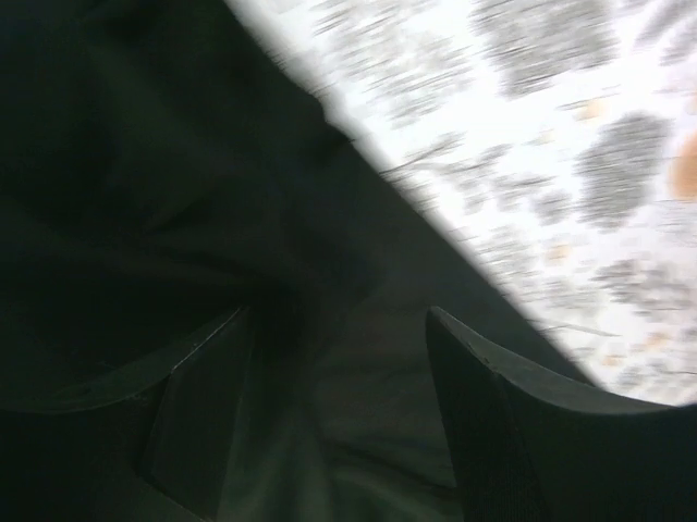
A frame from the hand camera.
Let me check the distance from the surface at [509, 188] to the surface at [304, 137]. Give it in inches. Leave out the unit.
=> 4.0
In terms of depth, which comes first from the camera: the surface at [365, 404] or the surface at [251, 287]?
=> surface at [251, 287]
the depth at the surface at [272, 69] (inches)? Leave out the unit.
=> 5.8
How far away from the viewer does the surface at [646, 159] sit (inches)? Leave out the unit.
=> 8.8
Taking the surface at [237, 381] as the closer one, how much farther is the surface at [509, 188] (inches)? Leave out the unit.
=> 2.6
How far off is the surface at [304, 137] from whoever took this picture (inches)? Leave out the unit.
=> 6.3
